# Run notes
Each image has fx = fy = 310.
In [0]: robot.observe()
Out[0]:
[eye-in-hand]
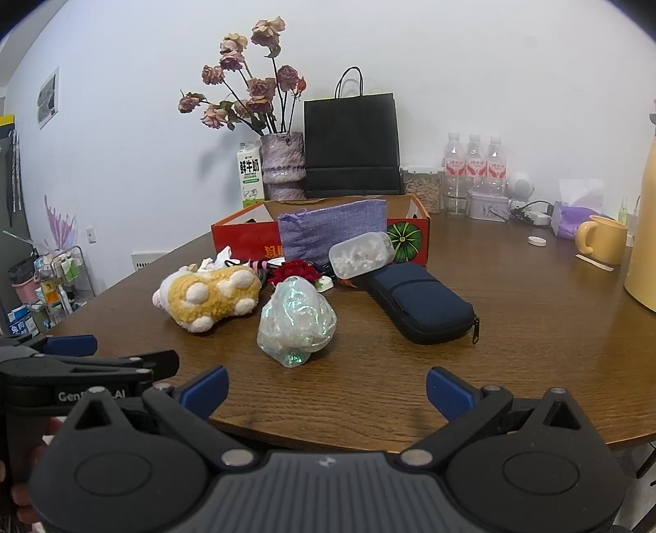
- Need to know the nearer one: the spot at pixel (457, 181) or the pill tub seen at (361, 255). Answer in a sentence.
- Between the spot at pixel (457, 181) and the pill tub seen at (361, 255), the one closer to the camera is the pill tub seen at (361, 255).
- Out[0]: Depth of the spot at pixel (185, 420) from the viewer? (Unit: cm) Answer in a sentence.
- From where the picture was taken, the spot at pixel (185, 420) is about 6.8 centimeters away.
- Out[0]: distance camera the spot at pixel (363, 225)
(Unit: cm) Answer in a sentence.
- The image puts the spot at pixel (363, 225) at a depth of 39.2 centimeters.
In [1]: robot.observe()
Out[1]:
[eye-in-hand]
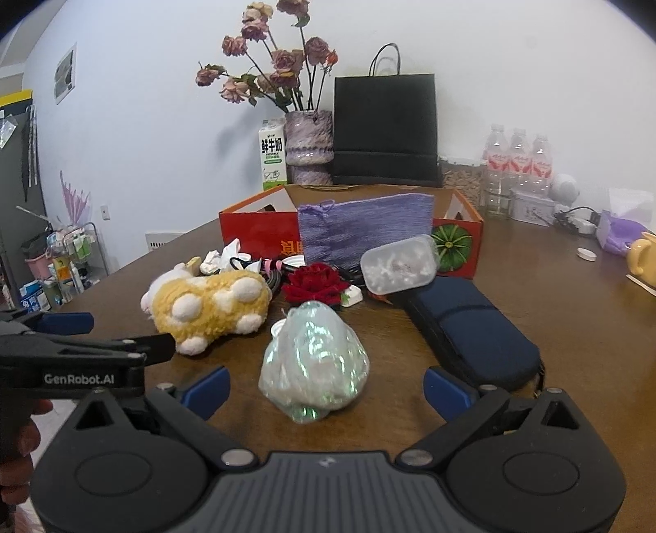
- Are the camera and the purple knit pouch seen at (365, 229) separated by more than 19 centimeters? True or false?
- True.
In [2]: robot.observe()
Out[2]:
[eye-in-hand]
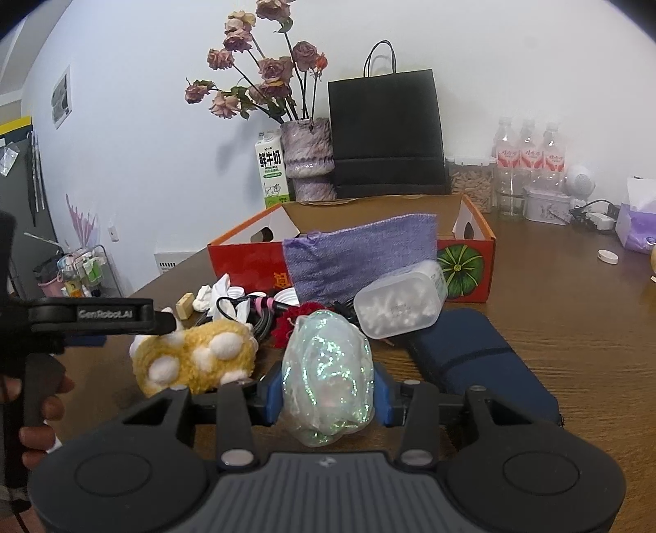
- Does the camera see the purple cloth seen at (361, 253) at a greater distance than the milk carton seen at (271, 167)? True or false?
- False.
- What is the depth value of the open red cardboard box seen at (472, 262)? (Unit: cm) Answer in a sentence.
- The camera depth at the open red cardboard box seen at (472, 262) is 27.6 centimeters.
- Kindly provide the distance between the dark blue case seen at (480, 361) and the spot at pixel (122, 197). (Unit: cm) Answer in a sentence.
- The real-world distance between the dark blue case seen at (480, 361) and the spot at pixel (122, 197) is approximately 161.1 centimeters.
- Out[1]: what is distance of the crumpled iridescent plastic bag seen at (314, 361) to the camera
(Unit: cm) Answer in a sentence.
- The crumpled iridescent plastic bag seen at (314, 361) sits 15.7 centimeters from the camera.
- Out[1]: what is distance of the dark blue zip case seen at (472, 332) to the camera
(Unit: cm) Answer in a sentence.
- As far as I can tell, the dark blue zip case seen at (472, 332) is 20.3 centimeters from the camera.
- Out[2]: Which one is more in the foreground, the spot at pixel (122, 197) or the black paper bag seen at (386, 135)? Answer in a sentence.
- Comparing the spot at pixel (122, 197) with the black paper bag seen at (386, 135), the nearer to the camera is the black paper bag seen at (386, 135).
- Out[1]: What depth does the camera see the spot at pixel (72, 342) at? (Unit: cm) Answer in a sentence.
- The spot at pixel (72, 342) appears at a camera distance of 11.2 centimeters.
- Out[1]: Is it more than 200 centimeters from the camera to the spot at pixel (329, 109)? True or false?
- False.
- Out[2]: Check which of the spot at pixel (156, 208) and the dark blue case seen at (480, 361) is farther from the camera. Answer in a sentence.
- As for the spot at pixel (156, 208) and the dark blue case seen at (480, 361), the farther away is the spot at pixel (156, 208).
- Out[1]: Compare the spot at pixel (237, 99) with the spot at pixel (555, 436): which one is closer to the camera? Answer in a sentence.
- Of the spot at pixel (237, 99) and the spot at pixel (555, 436), the one in front from the camera's view is the spot at pixel (555, 436).
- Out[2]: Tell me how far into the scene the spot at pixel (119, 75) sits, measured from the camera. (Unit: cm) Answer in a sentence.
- Relative to the camera, the spot at pixel (119, 75) sits at a depth of 85.0 centimeters.
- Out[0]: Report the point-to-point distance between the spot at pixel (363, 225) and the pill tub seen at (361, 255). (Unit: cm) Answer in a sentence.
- A straight line from the spot at pixel (363, 225) to the pill tub seen at (361, 255) would be 7.1 centimeters long.
